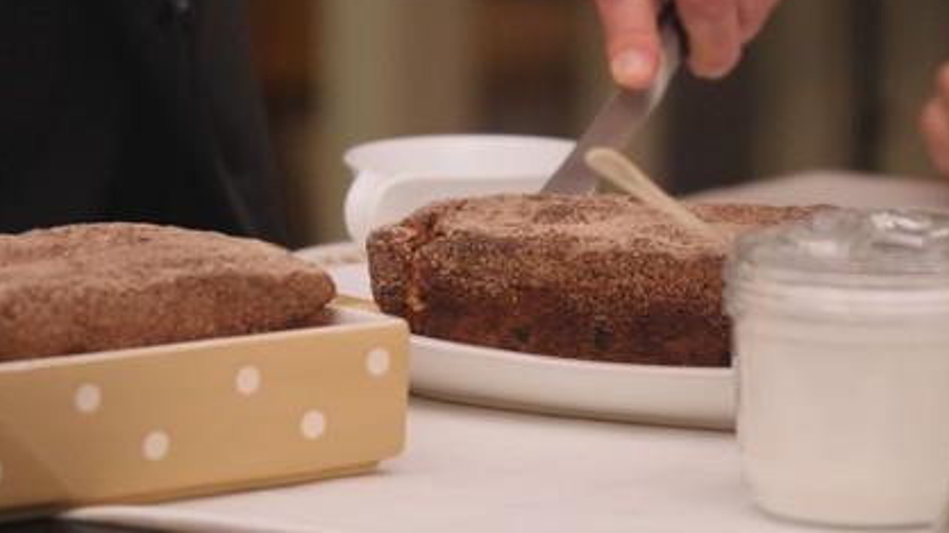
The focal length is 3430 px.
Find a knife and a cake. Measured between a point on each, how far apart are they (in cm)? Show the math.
Knife: pixel (623, 110), depth ≈ 152.8 cm
Cake: pixel (564, 277), depth ≈ 123.3 cm
Gap across the image ≈ 7.7 cm
Depth gap = 152.8 − 123.3 = 29.5 cm
Total distance = √(gap across the image² + depth gap²) = √(7.7² + 29.5²) = 30.5 cm
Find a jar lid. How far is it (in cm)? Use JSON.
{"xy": [879, 264], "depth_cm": 108.5}
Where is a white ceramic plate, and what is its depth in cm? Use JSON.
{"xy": [543, 370], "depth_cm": 121.3}
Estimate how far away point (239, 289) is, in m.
1.145
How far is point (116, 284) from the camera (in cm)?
113.2
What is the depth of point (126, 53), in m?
1.864
